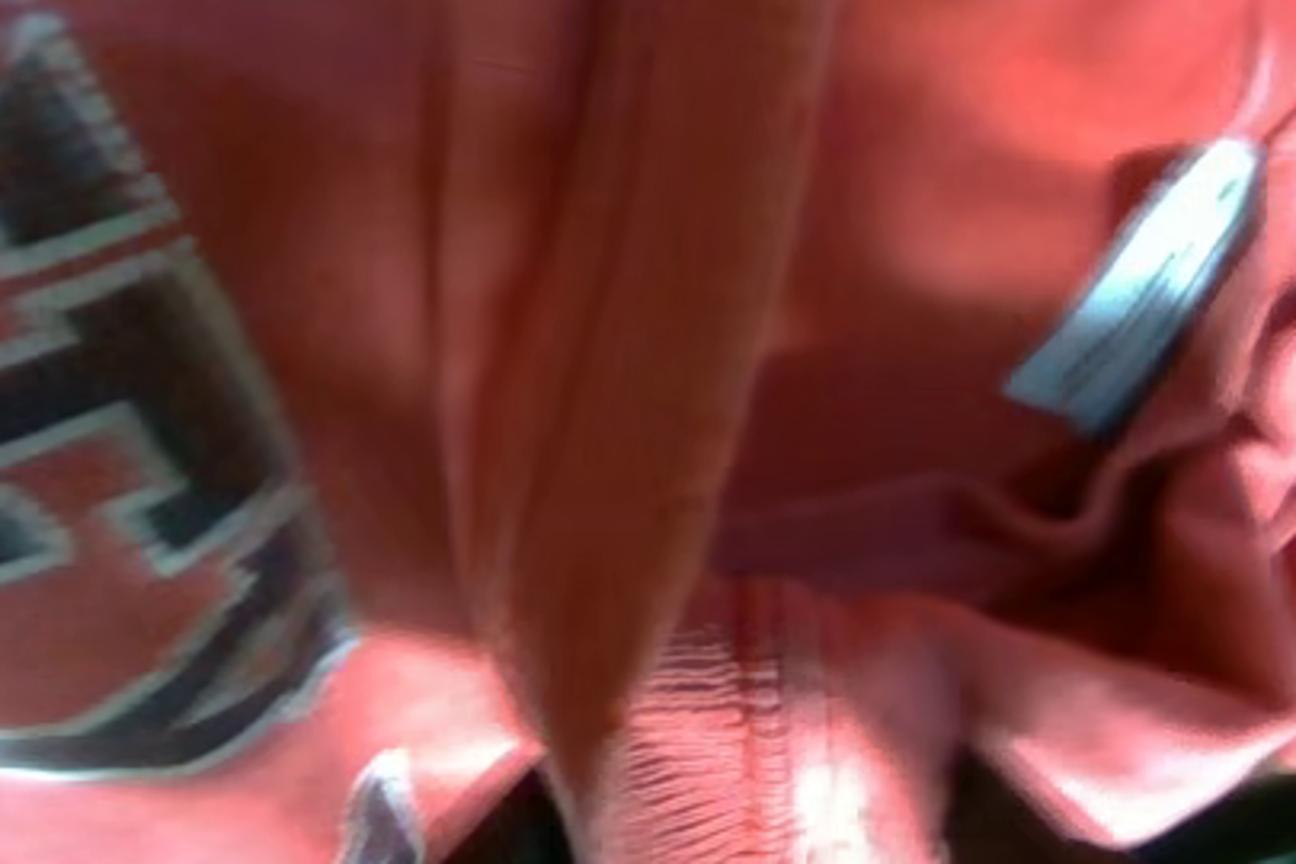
depth check: the cloth at (417, 241) vs the white tag at (1086, 376), which is farther
=> The white tag
